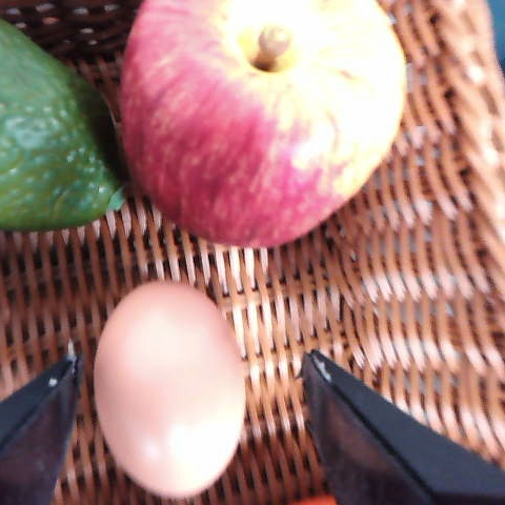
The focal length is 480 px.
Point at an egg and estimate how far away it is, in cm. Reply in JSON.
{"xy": [168, 370], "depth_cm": 12.8}
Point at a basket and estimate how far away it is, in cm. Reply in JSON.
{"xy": [402, 288], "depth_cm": 15.1}
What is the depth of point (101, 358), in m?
0.137
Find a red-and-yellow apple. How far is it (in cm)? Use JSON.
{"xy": [262, 107], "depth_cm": 9.8}
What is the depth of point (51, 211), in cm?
12.8
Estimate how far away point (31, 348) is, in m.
0.161
